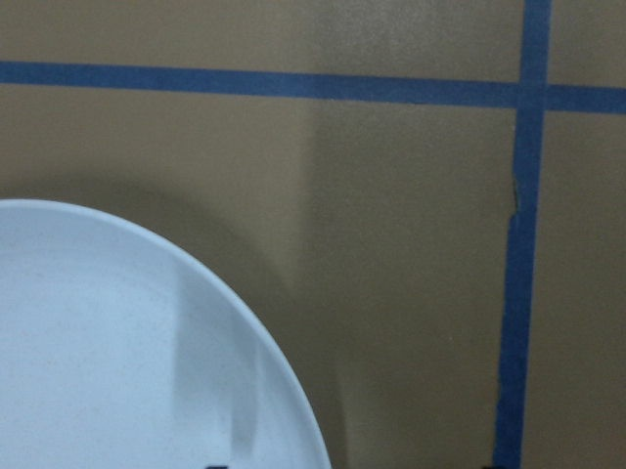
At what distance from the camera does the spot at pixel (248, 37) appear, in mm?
~183 mm
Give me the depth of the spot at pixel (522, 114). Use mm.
~169 mm
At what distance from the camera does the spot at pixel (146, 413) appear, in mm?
~171 mm
